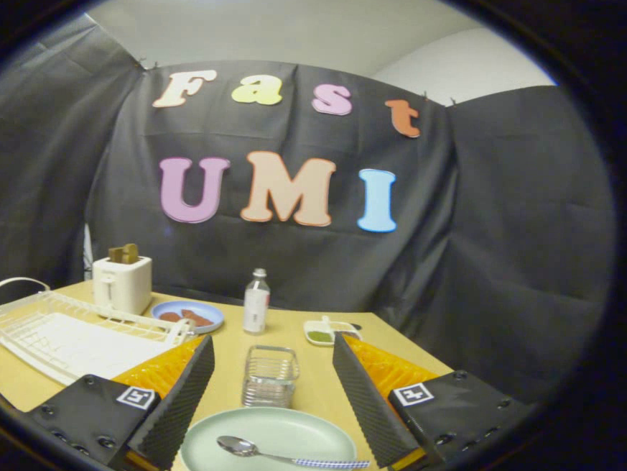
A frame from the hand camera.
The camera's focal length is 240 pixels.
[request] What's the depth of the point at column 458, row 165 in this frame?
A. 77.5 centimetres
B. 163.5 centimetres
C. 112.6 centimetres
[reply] C
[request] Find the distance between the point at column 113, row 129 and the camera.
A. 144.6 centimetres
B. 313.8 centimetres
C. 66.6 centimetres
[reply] C
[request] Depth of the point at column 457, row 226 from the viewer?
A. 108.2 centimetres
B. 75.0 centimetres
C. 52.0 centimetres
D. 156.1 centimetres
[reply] A
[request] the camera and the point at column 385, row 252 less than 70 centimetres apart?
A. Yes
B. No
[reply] B
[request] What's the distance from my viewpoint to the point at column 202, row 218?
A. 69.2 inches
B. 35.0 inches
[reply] B
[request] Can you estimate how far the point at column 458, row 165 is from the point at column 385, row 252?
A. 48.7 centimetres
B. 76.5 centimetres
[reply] B
